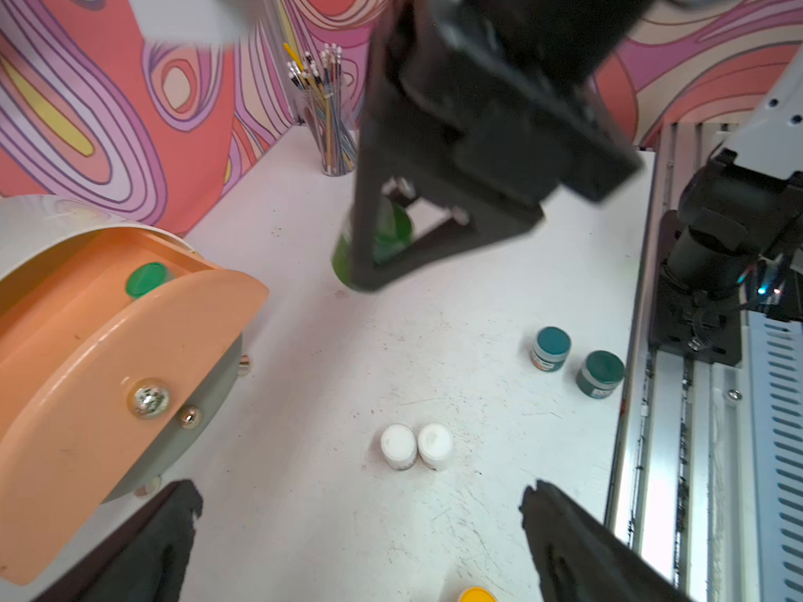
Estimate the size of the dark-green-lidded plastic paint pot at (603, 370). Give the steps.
True size ~ 4.4 cm
Edges: (587, 394), (614, 354)
Size in pixels = sqrt((614 - 587)**2 + (394 - 354)**2) = 48 px
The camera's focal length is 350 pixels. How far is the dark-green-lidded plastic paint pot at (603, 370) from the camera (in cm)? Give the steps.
Distance = focal length * true size / size in pixels = 350 * 4.4 / 48 = 32.1 cm
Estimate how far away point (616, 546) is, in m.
0.070
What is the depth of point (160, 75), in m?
0.612
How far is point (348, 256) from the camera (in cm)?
16.3
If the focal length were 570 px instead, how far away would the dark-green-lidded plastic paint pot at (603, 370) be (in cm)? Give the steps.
Distance = focal length * true size / size in pixels = 570 * 4.4 / 48 = 52.2 cm
